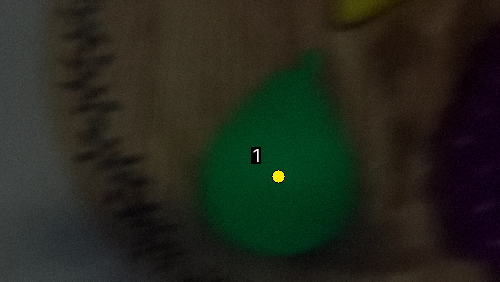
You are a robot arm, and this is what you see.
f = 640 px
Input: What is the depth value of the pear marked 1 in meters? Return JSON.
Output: {"estimate_m": 0.261}
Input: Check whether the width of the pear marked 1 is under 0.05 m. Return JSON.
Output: {"estimate": false}
